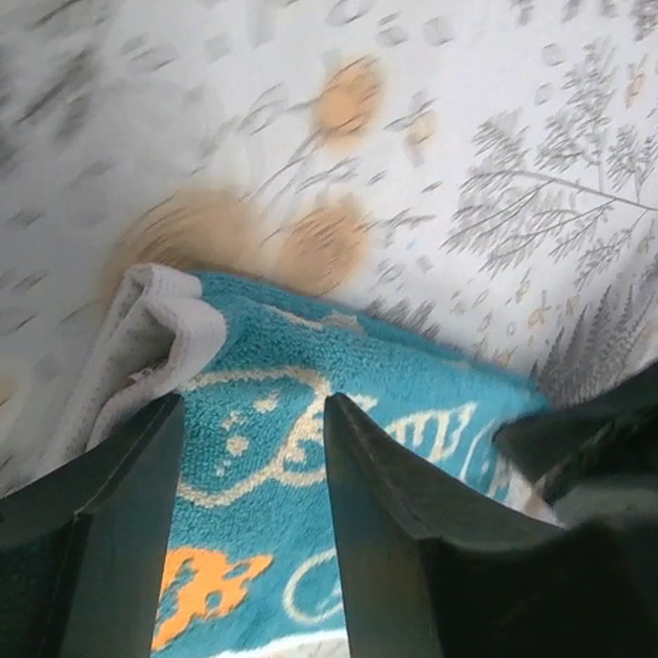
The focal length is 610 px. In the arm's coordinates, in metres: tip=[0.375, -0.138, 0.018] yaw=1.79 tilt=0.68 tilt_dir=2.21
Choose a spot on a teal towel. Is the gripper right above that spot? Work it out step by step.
Teal towel: pixel (252, 593)
Going straight down, the gripper lands at: (234, 388)
Gap right in the picture ≈ 0.002 m
Gap up in the picture ≈ -0.089 m
Picture right, in the arm's axes = (cos(yaw), sin(yaw)) = (cos(1.79), sin(1.79)) = (-0.217, 0.976)
Picture up, in the arm's axes = (-sin(yaw), cos(yaw)) = (-0.976, -0.217)
Move = gap right × picture right + gap up × picture up = 0.002 × (-0.217, 0.976) + (-0.089) × (-0.976, -0.217) = (0.086, 0.021) m
Goal = tip + move = (0.375, -0.138) + (0.086, 0.021) = (0.461, -0.117) m
Distance to move = √(0.086² + 0.021²) = 0.089 m
Lined up (within 0.02 m)? 0.089 ≥ 0.02, so no
